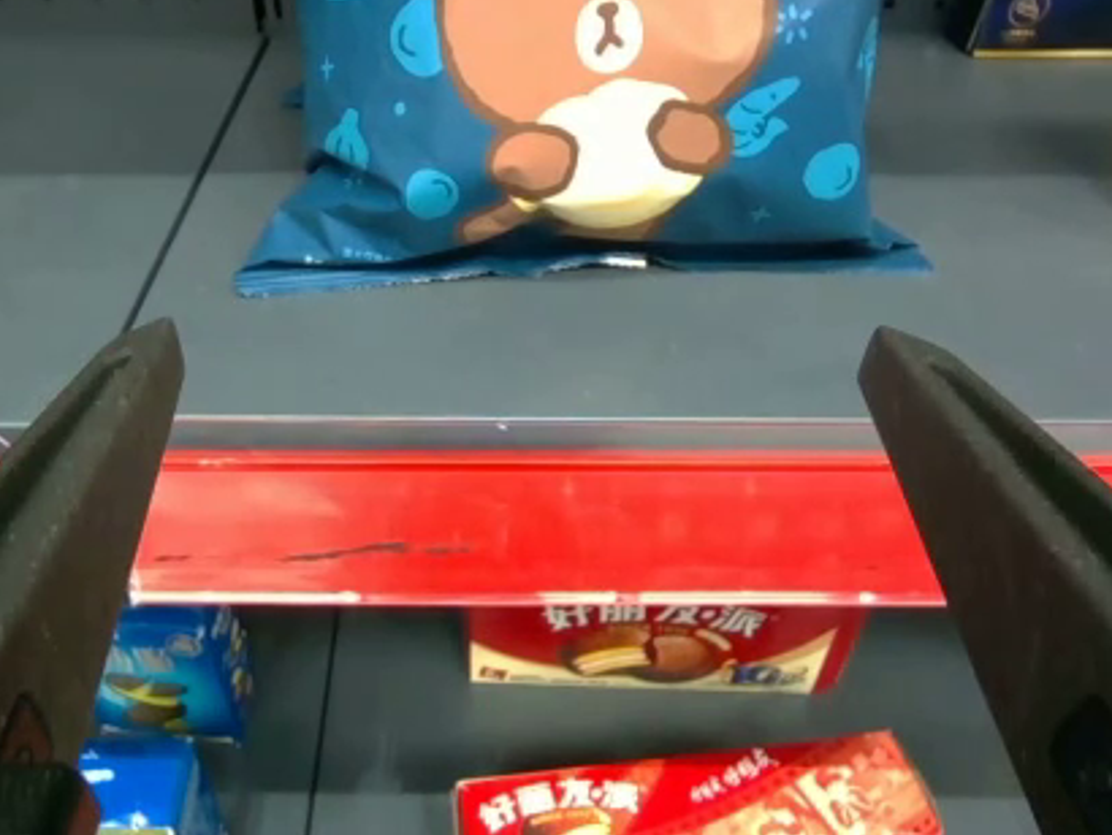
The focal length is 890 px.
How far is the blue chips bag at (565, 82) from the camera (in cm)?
27.0
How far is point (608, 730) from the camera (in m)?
0.610
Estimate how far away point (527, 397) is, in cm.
24.0
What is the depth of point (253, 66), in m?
0.429
